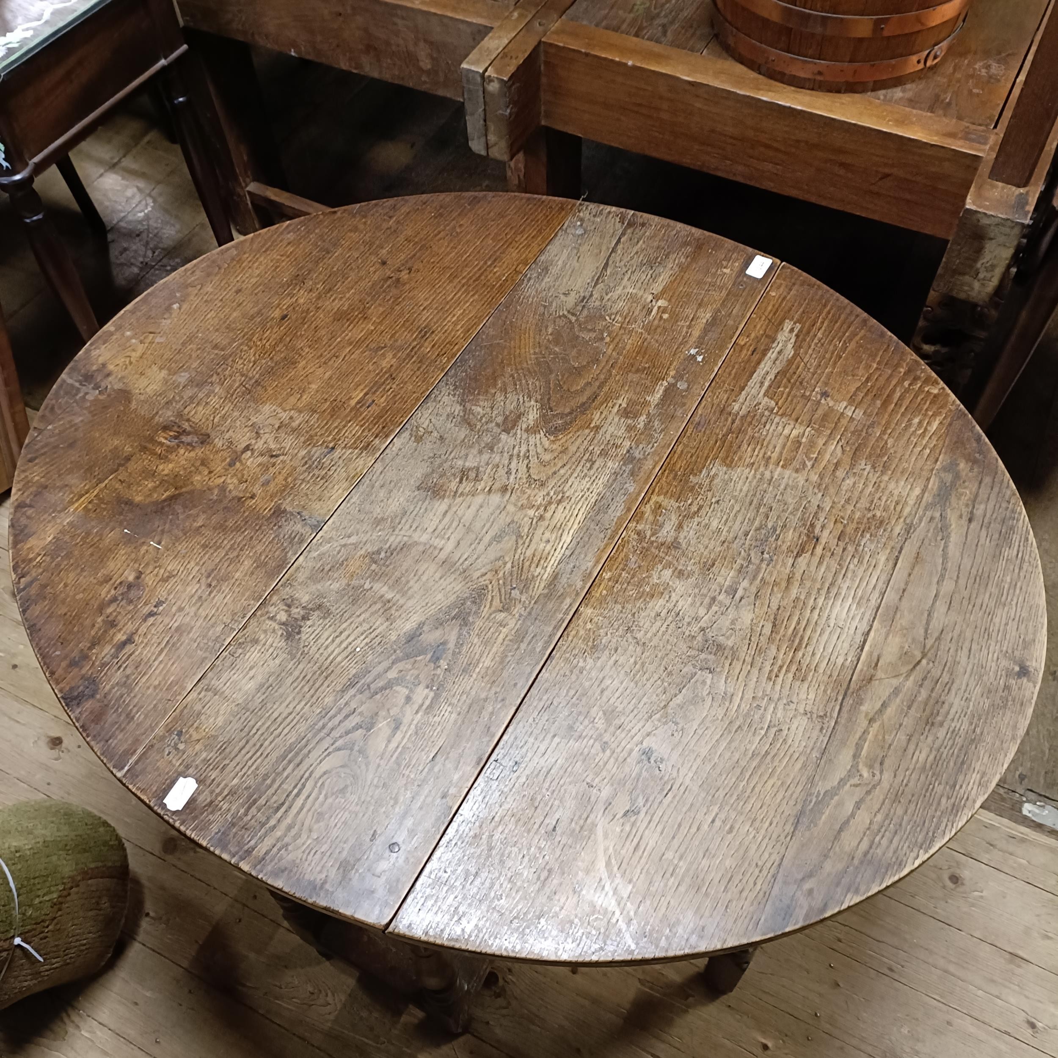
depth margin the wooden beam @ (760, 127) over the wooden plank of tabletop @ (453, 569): 0.4 meters
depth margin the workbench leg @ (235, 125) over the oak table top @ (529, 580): 0.9 meters
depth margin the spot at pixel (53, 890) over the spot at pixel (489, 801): 0.4 meters
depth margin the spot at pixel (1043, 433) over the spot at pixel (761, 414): 0.8 meters
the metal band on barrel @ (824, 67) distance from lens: 1.9 meters
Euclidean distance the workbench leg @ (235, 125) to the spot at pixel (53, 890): 1.3 meters
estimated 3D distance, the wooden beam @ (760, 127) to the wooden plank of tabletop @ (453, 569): 0.8 meters
